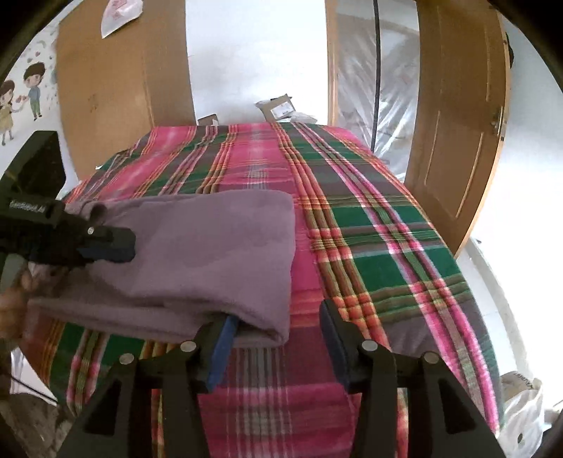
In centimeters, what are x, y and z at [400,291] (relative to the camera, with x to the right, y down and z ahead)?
(9.5, 3.4, 14.9)

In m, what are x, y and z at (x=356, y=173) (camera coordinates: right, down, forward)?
(0.122, -0.115, 0.311)

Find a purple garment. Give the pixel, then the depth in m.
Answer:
(197, 261), 0.144 m

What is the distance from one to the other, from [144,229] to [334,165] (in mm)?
295

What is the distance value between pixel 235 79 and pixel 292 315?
1575 millimetres

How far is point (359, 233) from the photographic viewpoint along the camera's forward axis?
202 mm

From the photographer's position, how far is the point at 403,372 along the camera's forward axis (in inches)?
2.41

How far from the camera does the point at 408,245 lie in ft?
0.61

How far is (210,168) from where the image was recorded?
35.3 cm

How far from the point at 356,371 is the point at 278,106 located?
4.679 feet

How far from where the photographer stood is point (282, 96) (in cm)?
114.6

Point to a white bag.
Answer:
(524, 405)

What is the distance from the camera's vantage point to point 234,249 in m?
0.15

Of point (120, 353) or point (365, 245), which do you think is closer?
point (120, 353)

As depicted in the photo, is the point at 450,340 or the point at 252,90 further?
the point at 252,90

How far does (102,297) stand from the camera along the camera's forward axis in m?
0.13

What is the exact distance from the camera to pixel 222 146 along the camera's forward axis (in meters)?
0.46

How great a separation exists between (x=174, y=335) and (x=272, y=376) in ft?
0.22

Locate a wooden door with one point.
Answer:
(457,148)
